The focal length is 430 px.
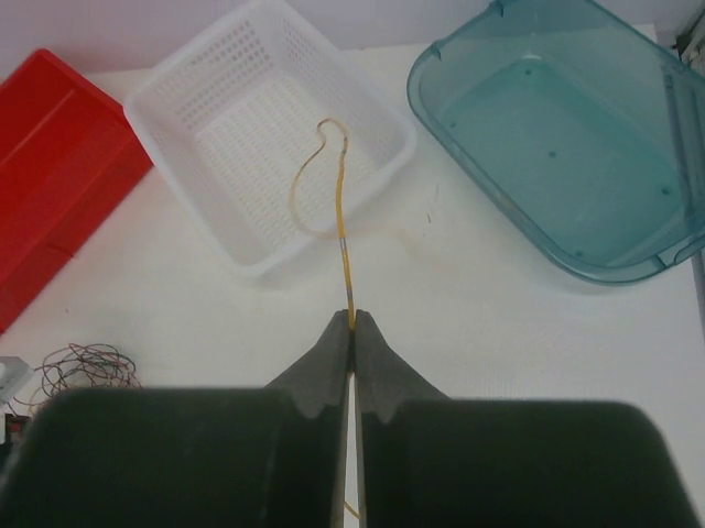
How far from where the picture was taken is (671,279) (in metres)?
0.48

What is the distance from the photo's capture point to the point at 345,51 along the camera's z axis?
0.67m

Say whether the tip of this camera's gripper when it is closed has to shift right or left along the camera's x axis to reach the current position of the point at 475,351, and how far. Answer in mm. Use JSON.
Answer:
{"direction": "right", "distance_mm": 137}

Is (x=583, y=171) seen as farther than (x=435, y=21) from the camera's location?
No

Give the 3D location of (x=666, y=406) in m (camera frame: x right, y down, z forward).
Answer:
(0.322, 0.145, 0.443)

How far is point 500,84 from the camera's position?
1.958 ft

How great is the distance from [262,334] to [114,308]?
23.5cm

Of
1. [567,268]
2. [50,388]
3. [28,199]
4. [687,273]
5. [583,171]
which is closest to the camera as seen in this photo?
[567,268]

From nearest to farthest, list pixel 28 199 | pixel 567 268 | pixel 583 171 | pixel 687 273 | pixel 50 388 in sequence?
pixel 567 268
pixel 687 273
pixel 583 171
pixel 50 388
pixel 28 199

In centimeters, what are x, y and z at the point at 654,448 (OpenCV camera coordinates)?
(2.2, 1.4, 3.2)

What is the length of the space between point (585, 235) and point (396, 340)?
10.14 inches

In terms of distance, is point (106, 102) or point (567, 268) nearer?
point (567, 268)

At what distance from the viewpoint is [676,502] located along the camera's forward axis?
0.03 meters

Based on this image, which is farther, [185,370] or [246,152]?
[246,152]

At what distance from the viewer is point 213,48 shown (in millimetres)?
603

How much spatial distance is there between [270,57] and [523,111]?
0.38 m

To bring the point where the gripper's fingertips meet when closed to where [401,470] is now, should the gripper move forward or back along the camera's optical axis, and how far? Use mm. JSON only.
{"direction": "back", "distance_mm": 113}

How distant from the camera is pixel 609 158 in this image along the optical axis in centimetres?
53.6

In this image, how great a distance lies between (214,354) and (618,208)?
1.770 ft

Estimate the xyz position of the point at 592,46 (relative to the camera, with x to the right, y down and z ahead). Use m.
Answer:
(0.297, -0.280, 0.541)

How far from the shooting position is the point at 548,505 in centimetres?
2.9

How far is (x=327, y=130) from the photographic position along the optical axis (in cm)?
62.4

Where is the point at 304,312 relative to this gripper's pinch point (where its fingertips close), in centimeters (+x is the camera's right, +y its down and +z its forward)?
(-6.7, 4.2, 41.1)

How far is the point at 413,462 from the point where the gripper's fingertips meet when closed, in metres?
0.12

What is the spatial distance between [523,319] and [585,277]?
3.77 inches

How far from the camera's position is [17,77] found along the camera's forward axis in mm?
694

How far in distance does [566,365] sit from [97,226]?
678 millimetres
